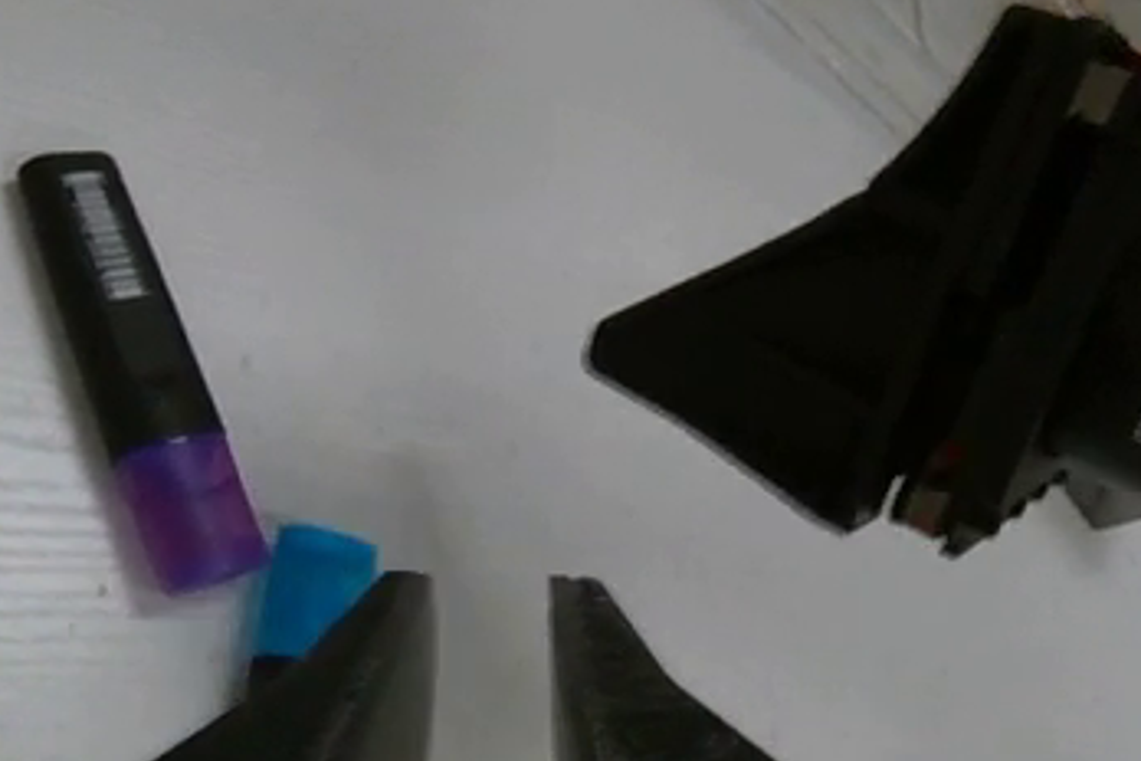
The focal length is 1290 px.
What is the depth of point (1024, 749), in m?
0.476
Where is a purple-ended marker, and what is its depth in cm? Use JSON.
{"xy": [159, 424], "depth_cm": 28.4}
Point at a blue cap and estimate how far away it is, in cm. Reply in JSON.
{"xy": [319, 572], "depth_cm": 29.8}
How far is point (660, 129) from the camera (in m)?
0.460
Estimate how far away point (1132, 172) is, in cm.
20.7
